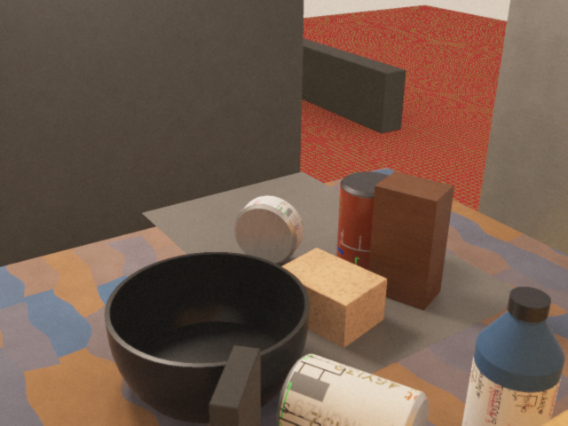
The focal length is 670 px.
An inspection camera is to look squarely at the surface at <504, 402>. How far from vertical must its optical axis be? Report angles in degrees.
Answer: Approx. 90°
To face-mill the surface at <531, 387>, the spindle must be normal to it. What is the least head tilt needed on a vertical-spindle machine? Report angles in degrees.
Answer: Approx. 90°
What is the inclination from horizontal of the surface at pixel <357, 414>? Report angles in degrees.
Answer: Approx. 42°
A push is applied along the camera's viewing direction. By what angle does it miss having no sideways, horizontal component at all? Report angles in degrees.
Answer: Approx. 64°
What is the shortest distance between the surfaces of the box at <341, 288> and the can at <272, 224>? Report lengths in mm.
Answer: Approx. 43 mm
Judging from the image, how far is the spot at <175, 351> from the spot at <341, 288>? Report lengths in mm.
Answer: Approx. 184 mm
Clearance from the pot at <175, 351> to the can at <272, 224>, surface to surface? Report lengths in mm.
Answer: Approx. 113 mm
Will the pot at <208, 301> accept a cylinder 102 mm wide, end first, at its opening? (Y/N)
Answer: Y
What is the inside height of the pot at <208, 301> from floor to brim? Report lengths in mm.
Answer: Approx. 75 mm
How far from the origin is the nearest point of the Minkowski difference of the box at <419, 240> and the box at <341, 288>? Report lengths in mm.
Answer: Approx. 35 mm
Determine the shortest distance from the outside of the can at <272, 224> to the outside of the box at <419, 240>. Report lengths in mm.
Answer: Approx. 96 mm
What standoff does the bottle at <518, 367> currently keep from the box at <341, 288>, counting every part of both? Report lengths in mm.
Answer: Approx. 153 mm
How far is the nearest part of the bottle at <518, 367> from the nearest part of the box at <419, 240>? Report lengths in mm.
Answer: Approx. 179 mm
